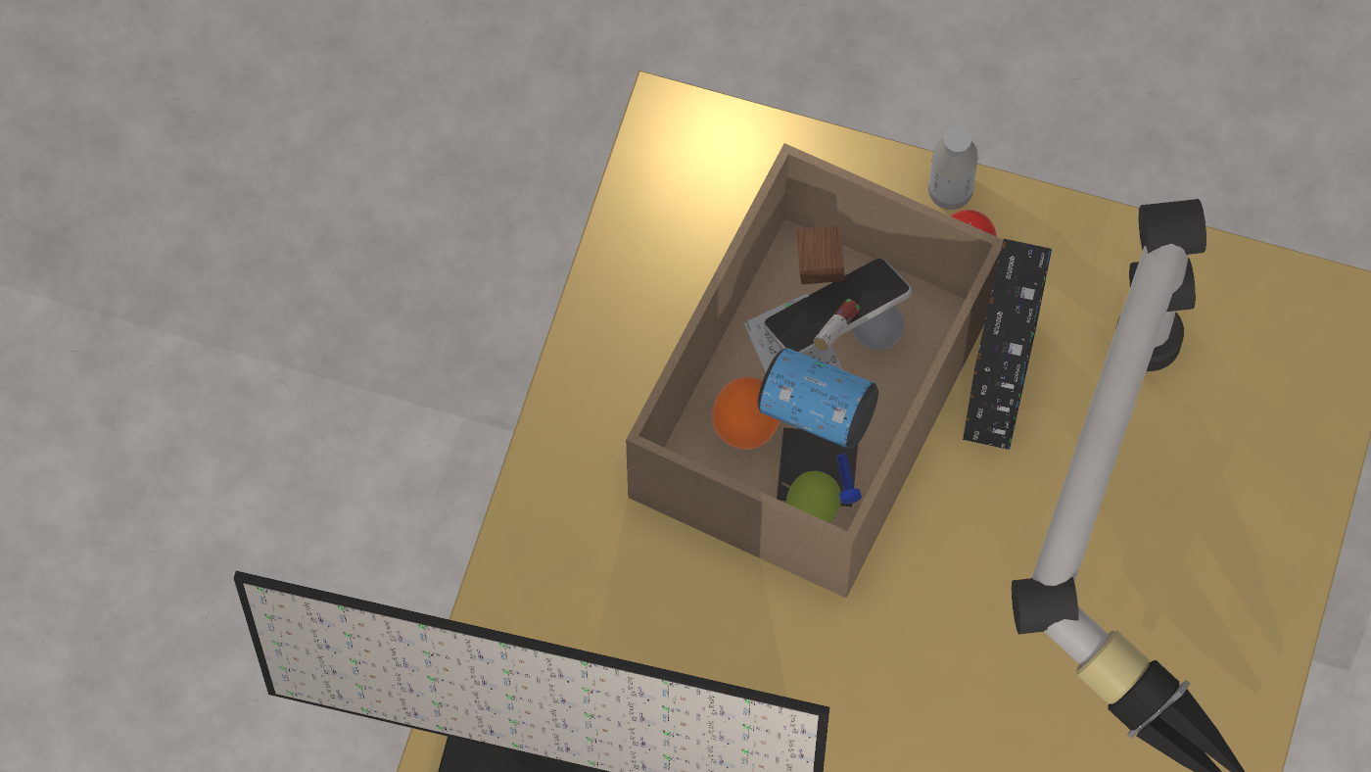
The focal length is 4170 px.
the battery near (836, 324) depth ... 4.4 metres
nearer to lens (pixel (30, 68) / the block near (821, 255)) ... the block near (821, 255)
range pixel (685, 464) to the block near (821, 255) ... 0.3 metres
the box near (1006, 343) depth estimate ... 4.3 metres
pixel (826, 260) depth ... 4.5 metres
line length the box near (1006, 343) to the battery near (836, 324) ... 0.2 metres
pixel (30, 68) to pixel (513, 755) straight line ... 1.6 metres
